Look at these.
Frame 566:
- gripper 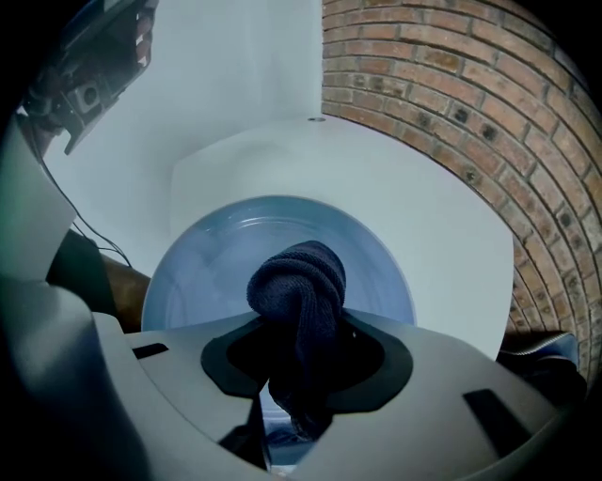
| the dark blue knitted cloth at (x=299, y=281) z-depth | 81 mm |
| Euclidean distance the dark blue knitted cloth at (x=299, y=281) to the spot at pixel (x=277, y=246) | 78 mm |
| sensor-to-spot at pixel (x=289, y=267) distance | 85 mm |
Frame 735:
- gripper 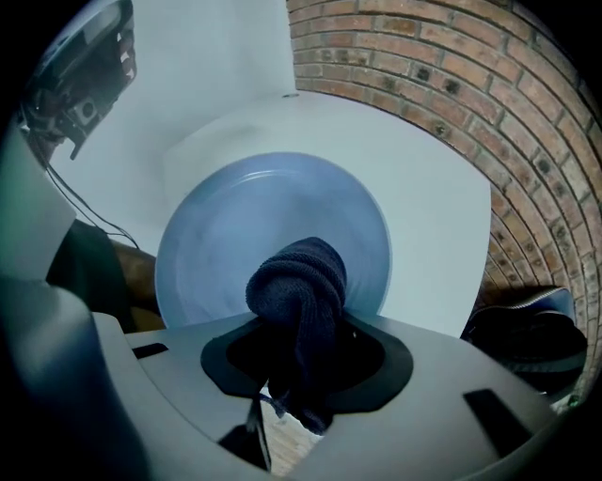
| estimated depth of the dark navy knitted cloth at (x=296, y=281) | 80 mm |
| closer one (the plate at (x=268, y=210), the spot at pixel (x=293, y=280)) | The spot at pixel (x=293, y=280) |
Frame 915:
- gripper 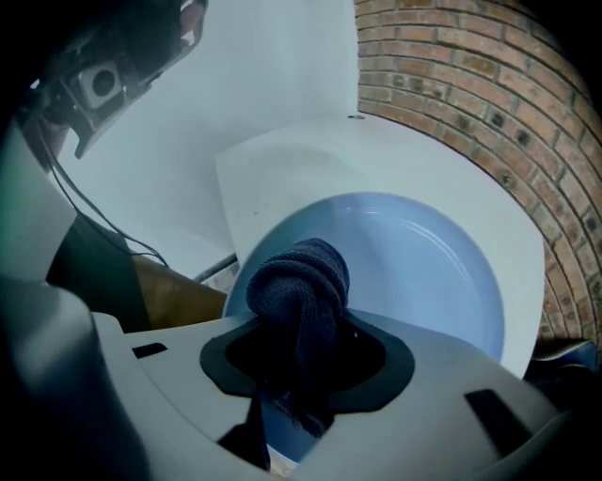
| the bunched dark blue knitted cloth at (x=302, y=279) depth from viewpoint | 82 mm |
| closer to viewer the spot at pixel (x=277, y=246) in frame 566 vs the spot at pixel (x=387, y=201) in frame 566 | The spot at pixel (x=277, y=246) in frame 566 |
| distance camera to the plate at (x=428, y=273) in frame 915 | 111 mm |
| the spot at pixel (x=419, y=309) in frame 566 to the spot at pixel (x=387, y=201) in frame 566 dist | 151 mm |
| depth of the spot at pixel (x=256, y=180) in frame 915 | 241 mm |
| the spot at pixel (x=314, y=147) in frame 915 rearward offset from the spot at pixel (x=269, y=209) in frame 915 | 92 mm |
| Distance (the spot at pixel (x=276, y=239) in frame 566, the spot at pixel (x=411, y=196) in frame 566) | 225 mm |
